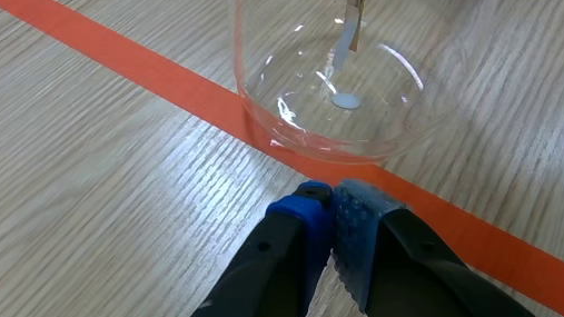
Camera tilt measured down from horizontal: 56 deg
